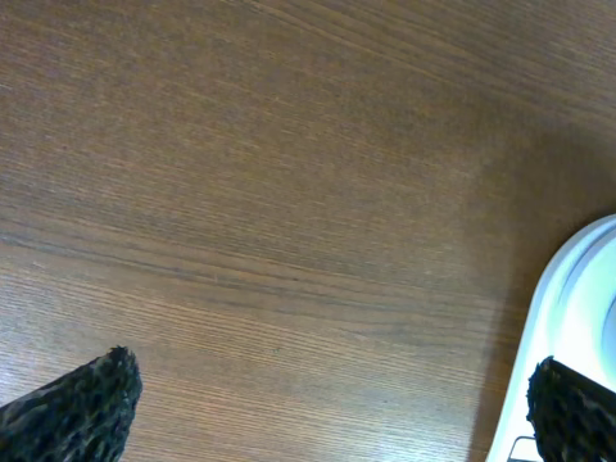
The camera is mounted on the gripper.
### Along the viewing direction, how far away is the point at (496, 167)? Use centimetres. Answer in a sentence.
The depth of the point at (496, 167) is 26.5 centimetres.

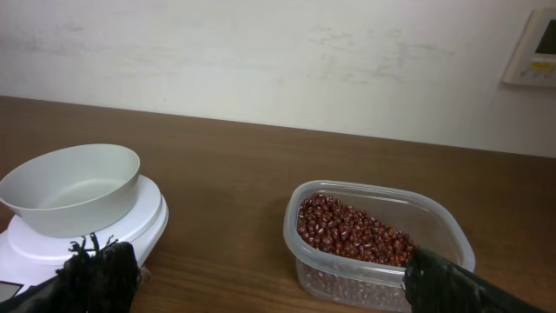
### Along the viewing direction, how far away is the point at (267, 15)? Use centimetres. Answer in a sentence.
The depth of the point at (267, 15) is 53.8 centimetres.

